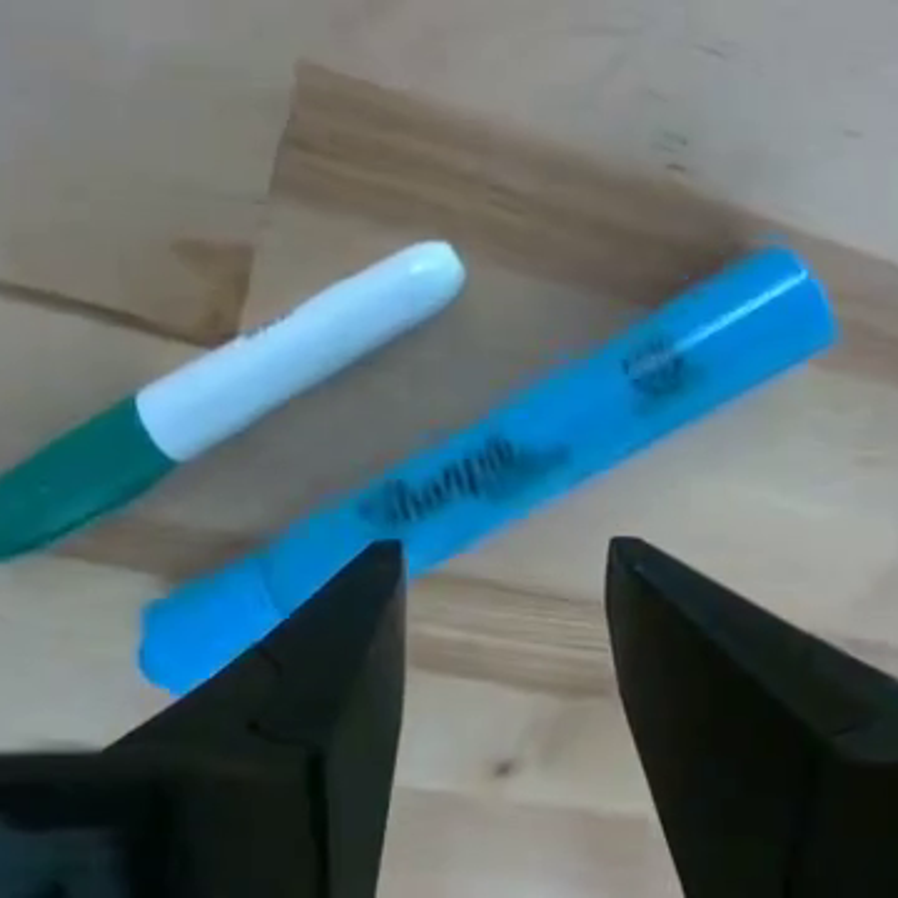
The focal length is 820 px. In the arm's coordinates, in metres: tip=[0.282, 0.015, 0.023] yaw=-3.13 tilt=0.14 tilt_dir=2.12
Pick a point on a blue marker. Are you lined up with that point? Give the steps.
Blue marker: pixel (500, 475)
Where the gripper would land: (508, 520)
Gap right in the image ≈ -0.001 m
Gap up in the image ≈ 0.008 m
Image right, in the arm's axes = (cos(yaw), sin(yaw)) = (cos(-3.13), sin(-3.13)) = (-1.000, -0.012)
Image up, in the arm's axes = (-sin(yaw), cos(yaw)) = (0.012, -1.000)
Move = gap right × image right + gap up × image up = -0.001 × (-1.000, -0.012) + 0.008 × (0.012, -1.000) = (0.001, -0.008) m
New position = tip + move = (0.282, 0.015) + (0.001, -0.008) = (0.283, 0.007) m
Length of the move = √(0.001² + (-0.008)²) = 0.008 m
Lined up (within 0.02 m)? 0.008 < 0.02, so yes
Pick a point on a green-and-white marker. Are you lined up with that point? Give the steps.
Green-and-white marker: pixel (213, 410)
Where the gripper would land: (508, 520)
Gap right in the image ≈ -0.042 m
Gap up in the image ≈ 0.018 m
Image right, in the arm's axes = (cos(yaw), sin(yaw)) = (cos(-3.13), sin(-3.13)) = (-1.000, -0.012)
Image up, in the arm's axes = (-sin(yaw), cos(yaw)) = (0.012, -1.000)
Move = gap right × image right + gap up × image up = -0.042 × (-1.000, -0.012) + 0.018 × (0.012, -1.000) = (0.042, -0.017) m
New position = tip + move = (0.282, 0.015) + (0.042, -0.017) = (0.324, -0.002) m
Length of the move = √(0.042² + (-0.017)²) = 0.045 m
Lined up (within 0.02 m)? 0.045 ≥ 0.02, so no
